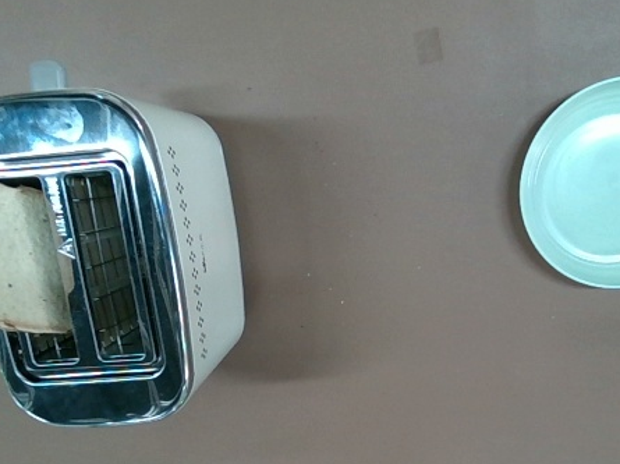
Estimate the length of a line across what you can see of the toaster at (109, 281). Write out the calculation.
Physical size ≈ 24.3 cm
Endpoints: (71, 90), (138, 421)
Apparent size = √((138 − 71)² + (421 − 90)²) = 338 px
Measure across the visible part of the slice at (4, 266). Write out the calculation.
Physical size ≈ 9.9 cm
Endpoints: (4, 186), (4, 329)
Apparent size = 329 − 186 = 143 px
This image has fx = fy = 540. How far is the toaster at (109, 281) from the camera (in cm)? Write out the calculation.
Distance = focal length × physical size ÷ apparent size = 540 × 24.3 ÷ 338 = 38.8 cm
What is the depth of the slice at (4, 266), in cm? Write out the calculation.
Distance = focal length × physical size ÷ apparent size = 540 × 9.9 ÷ 143 = 37.4 cm
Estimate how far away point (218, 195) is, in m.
0.493
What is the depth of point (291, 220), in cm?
55.8
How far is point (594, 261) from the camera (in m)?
0.545
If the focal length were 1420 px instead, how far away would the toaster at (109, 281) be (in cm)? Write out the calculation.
Distance = focal length × physical size ÷ apparent size = 1420 × 24.3 ÷ 338 = 102.1 cm
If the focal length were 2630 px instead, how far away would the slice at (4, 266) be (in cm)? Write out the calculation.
Distance = focal length × physical size ÷ apparent size = 2630 × 9.9 ÷ 143 = 182.1 cm
